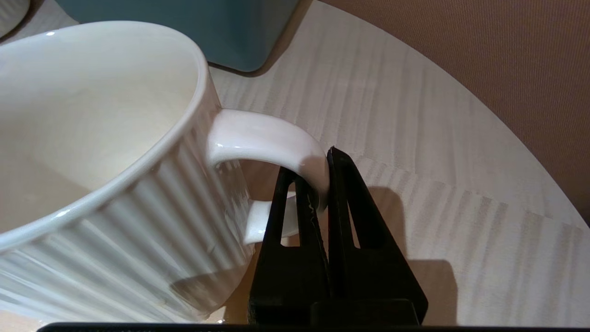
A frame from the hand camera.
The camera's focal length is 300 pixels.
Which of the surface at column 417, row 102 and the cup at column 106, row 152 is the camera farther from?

surface at column 417, row 102

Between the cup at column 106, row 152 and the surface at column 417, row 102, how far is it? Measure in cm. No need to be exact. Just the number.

19

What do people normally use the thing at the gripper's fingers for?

It is normally used for drinking hot drinks such as coffee or tea.

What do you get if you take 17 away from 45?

28

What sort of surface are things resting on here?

They are on a pale tabletop with a light wood-grain look and a curved edge.

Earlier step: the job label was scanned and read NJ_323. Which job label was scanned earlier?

NJ_323

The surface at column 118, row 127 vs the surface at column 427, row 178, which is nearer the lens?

surface at column 118, row 127

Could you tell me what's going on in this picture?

A black gripper is at the handle of a white ribbed mug, with part of a teal object visible behind it.

